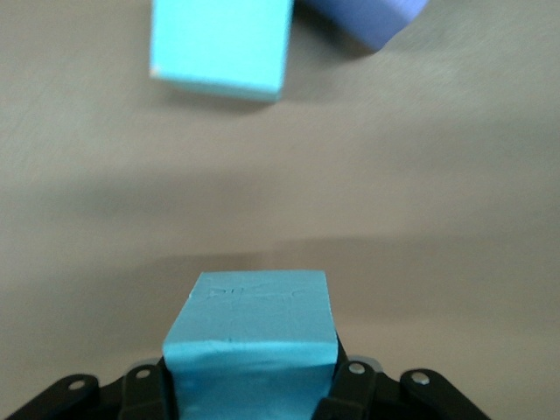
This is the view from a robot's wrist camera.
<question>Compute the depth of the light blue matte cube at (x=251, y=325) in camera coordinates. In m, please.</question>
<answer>0.118</answer>
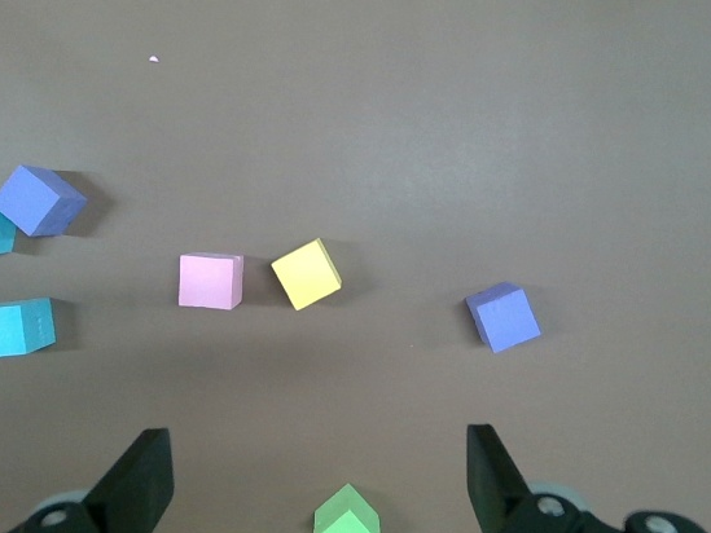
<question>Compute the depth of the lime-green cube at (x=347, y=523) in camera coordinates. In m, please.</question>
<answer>0.610</answer>
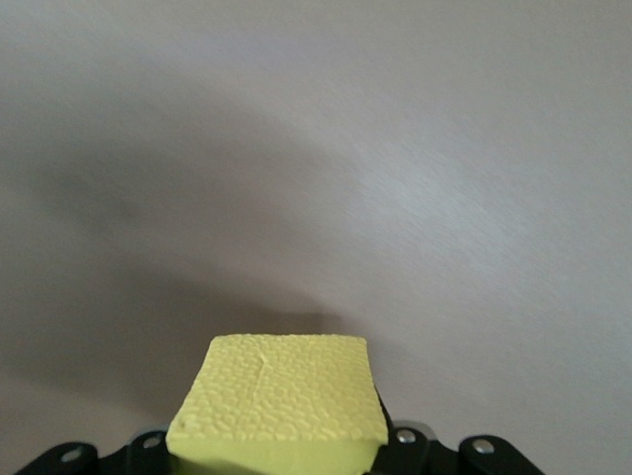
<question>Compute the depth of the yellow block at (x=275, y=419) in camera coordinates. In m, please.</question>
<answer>0.114</answer>
